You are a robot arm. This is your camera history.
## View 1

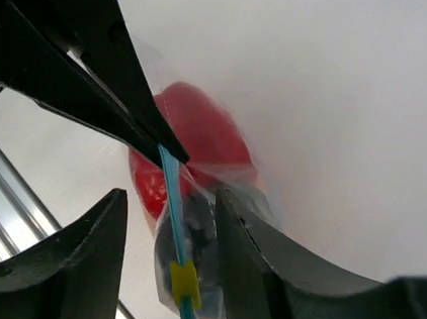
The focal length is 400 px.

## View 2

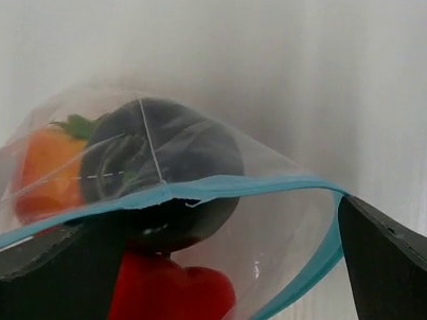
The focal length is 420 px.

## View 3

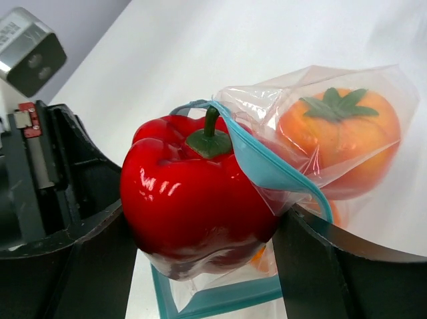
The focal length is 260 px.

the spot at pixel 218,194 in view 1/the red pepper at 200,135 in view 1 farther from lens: red pepper at 200,135 in view 1
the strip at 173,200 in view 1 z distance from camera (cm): 16.9
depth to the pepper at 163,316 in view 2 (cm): 16.4
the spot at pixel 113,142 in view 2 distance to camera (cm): 17.8
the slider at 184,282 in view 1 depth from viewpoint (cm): 15.5
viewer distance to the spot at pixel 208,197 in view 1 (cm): 18.7
